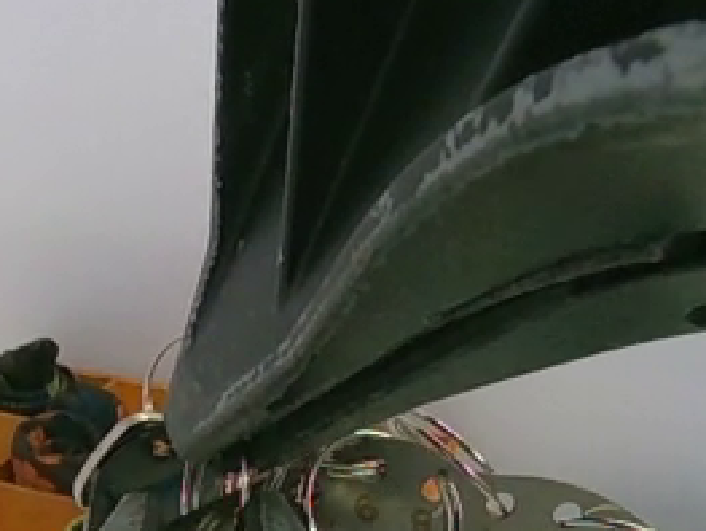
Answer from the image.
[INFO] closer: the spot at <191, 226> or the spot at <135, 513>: the spot at <135, 513>
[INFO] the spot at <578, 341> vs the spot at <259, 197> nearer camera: the spot at <578, 341>
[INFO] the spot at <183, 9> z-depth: 69.0 centimetres
